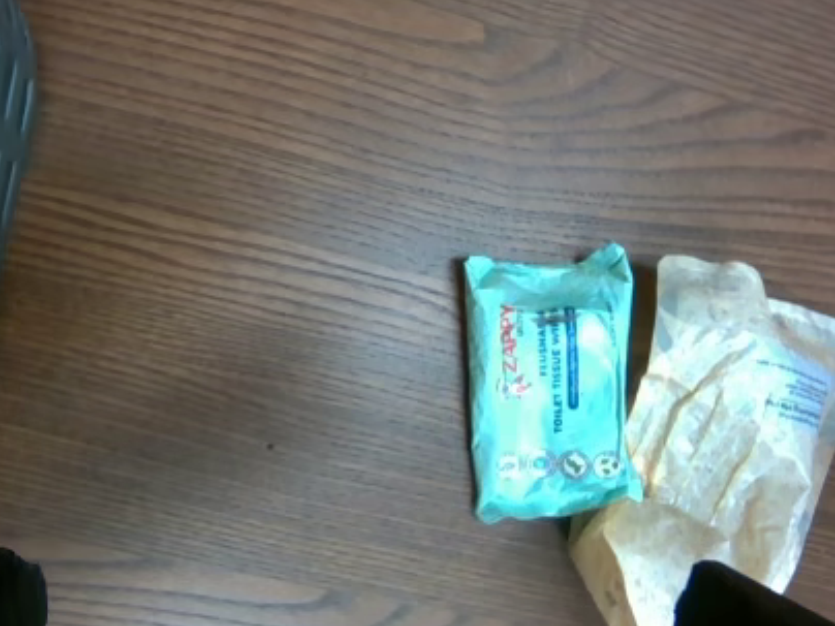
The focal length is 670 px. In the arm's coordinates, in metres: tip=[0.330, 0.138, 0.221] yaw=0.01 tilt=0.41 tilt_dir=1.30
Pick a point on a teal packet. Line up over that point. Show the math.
Teal packet: pixel (546, 310)
Going straight down, the gripper lands at: (296, 392)
Offset right in the picture ≈ 0.113 m
Offset up in the picture ≈ 0.040 m
Picture right, in the arm's axes = (cos(yaw), sin(yaw)) = (cos(0.01), sin(0.01)) = (1.000, 0.010)
Picture up, in the arm's axes = (-sin(yaw), cos(yaw)) = (-0.010, 1.000)
Move = offset right * picture right + offset up * picture up = 0.113 * (1.000, 0.010) + 0.040 * (-0.010, 1.000) = (0.113, 0.041) m
Target = tip + move = (0.330, 0.138) + (0.113, 0.041) = (0.443, 0.179) m
Distance to move = sqrt(0.113^2 + 0.041^2) = 0.120 m
Lined up before the move (within 0.02 m)? 0.120 >= 0.02, so no
